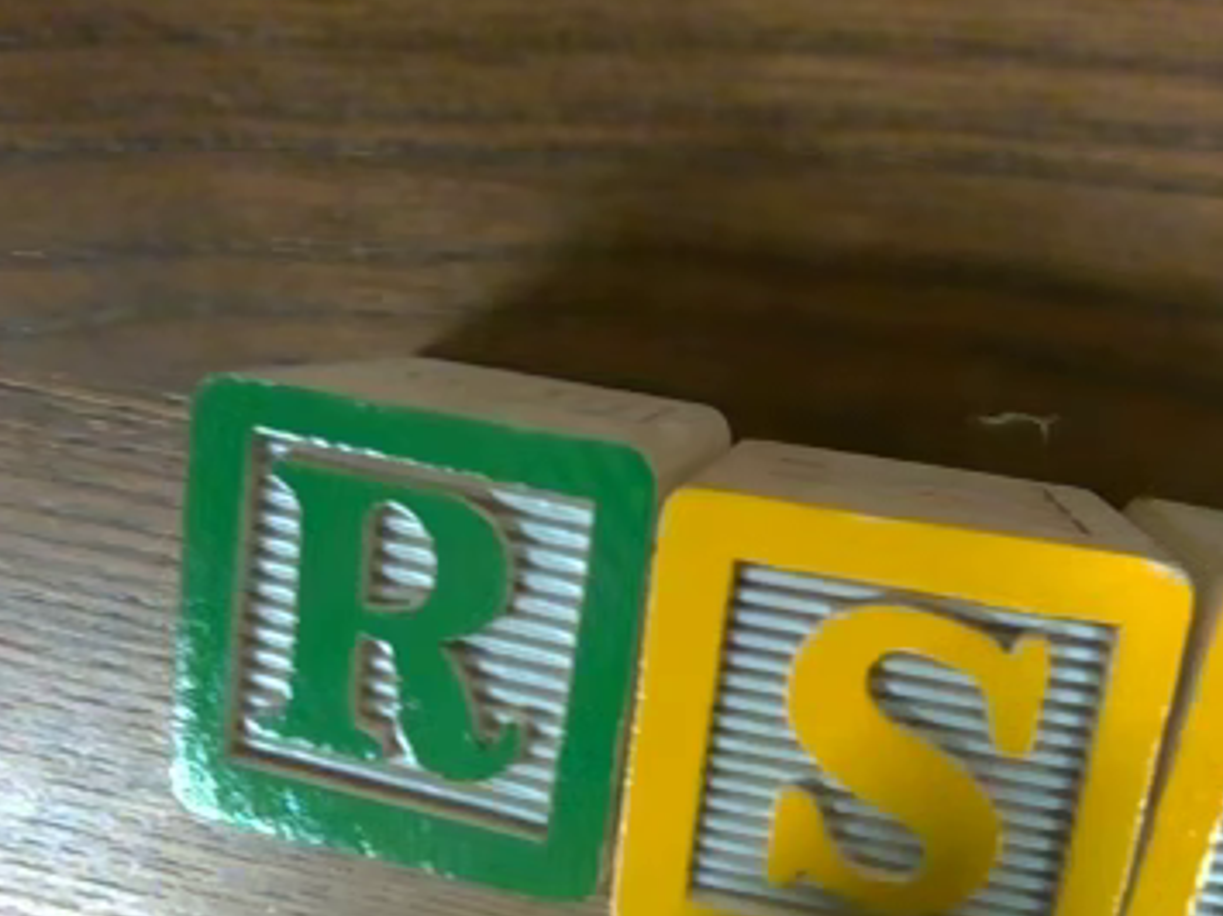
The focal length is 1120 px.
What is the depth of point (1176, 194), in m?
0.087
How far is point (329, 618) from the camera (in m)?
0.073
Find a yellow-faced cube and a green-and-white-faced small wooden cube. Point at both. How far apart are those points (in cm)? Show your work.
Yellow-faced cube: pixel (914, 621), depth ≈ 6.5 cm
Green-and-white-faced small wooden cube: pixel (418, 494), depth ≈ 6.9 cm
Offset in the image plane ≈ 3.1 cm
Depth offset = 6.9 - 6.5 = 0.4 cm
Total distance = sqrt(offset in the image plane^2 + depth offset^2) = sqrt(3.1^2 + 0.4^2) = 3.1 cm
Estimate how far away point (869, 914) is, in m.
0.069
